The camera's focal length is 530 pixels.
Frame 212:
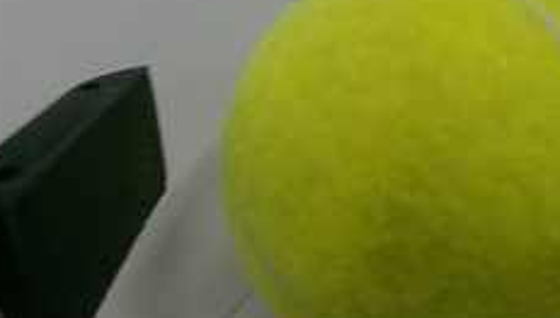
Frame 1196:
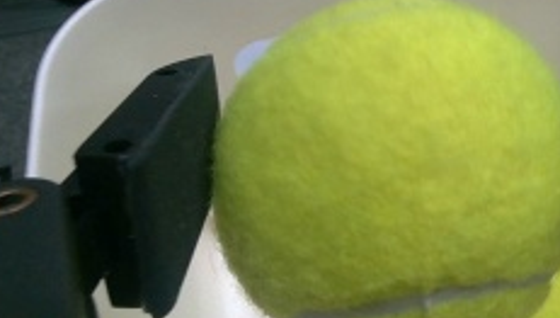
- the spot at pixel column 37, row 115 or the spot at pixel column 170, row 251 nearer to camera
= spot at pixel column 170, row 251
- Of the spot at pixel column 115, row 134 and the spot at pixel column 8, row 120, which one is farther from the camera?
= spot at pixel column 8, row 120
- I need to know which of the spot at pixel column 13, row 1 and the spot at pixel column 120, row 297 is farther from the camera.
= spot at pixel column 13, row 1
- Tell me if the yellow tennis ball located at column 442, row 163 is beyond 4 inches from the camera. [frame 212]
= No
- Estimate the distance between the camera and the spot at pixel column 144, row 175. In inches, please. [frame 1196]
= 3.1
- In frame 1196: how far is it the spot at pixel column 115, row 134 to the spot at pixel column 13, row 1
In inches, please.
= 60.1
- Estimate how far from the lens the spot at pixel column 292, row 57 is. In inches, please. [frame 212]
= 2.5
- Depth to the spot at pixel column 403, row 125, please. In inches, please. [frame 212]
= 2.1
